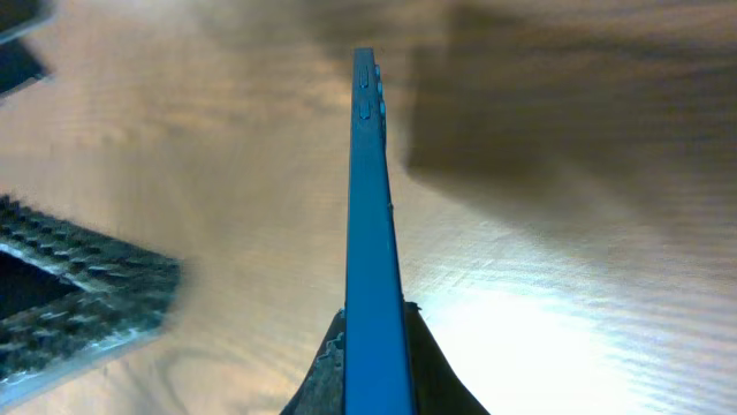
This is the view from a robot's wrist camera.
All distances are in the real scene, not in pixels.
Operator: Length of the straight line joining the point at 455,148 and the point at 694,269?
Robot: 10.5 cm
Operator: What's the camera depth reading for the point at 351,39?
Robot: 22.3 cm
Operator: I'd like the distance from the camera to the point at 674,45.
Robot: 14.0 cm
